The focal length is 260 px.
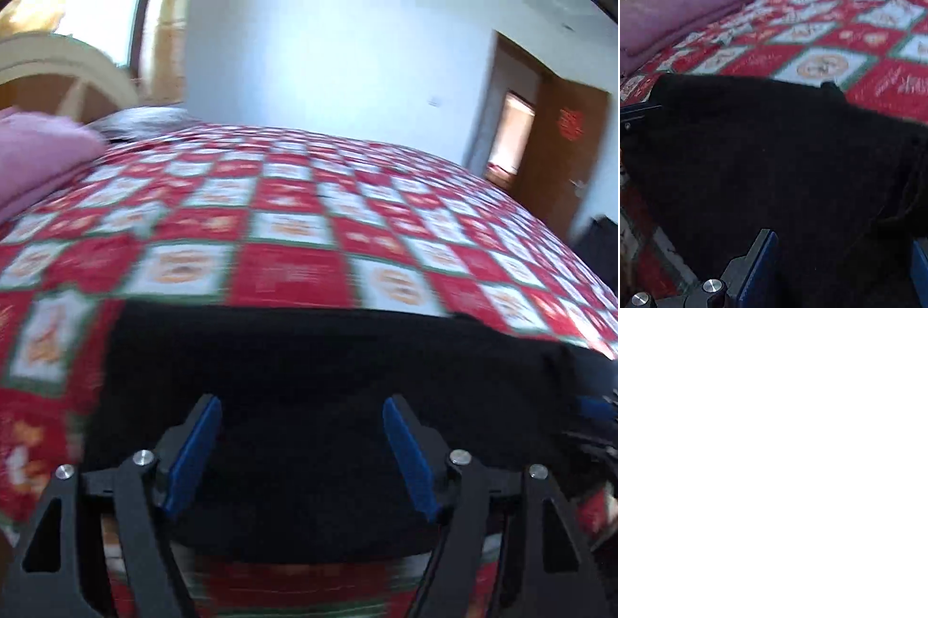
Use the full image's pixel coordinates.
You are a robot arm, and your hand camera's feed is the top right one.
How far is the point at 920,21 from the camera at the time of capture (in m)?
0.311

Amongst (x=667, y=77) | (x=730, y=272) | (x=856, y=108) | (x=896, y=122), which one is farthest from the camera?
(x=667, y=77)

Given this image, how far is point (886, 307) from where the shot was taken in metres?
0.093

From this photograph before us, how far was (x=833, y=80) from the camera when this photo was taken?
234 millimetres

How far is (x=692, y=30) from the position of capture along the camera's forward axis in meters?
0.701

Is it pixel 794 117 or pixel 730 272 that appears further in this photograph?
pixel 794 117

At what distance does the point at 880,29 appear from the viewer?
11.98 inches

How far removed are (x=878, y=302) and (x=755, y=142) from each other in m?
0.136

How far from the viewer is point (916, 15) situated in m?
0.332

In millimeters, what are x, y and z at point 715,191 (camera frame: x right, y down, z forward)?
(-42, 25, 181)

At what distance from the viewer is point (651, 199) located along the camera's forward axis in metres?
0.219

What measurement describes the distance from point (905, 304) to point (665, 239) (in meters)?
0.182

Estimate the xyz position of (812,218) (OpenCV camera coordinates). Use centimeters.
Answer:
(2.0, 3.4, 13.5)

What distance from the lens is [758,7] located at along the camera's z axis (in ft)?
2.171

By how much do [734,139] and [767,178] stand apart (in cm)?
5.5

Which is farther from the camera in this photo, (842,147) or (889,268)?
(842,147)

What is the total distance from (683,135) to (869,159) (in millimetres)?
181

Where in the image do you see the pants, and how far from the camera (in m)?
[794,161], 0.166 m
